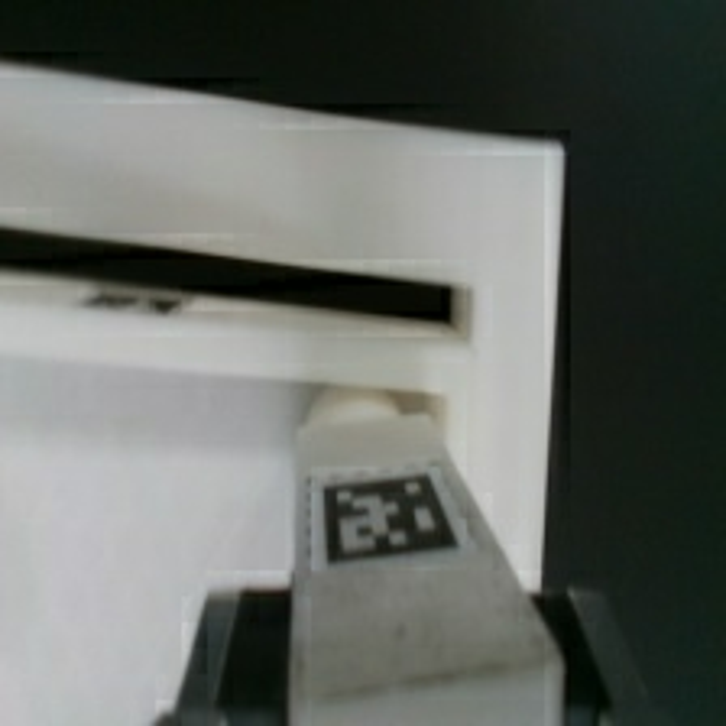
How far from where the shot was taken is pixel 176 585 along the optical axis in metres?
0.157

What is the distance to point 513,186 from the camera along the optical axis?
0.409ft

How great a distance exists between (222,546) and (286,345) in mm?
50

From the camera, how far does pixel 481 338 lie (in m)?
0.127

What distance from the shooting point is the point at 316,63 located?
14.8 cm

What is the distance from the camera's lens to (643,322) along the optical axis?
0.154m

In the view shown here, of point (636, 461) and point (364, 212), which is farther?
point (636, 461)

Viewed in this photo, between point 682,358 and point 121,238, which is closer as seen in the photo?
point 121,238

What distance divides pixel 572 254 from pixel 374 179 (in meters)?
0.065

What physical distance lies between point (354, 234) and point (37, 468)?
0.348 ft

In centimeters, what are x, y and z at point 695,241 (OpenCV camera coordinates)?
(9.7, -1.9, 15.3)

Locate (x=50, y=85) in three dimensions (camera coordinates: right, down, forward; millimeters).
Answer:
(-76, -36, 122)

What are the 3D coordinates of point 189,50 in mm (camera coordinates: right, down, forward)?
(-51, -49, 147)

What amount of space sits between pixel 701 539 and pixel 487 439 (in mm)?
82

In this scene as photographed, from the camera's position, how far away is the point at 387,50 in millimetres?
148

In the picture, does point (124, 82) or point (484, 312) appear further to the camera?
point (124, 82)

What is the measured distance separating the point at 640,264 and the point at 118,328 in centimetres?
14.6

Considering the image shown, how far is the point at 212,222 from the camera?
12.5 cm

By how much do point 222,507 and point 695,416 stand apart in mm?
144

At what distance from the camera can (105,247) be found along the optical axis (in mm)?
146

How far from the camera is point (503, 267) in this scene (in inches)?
4.96
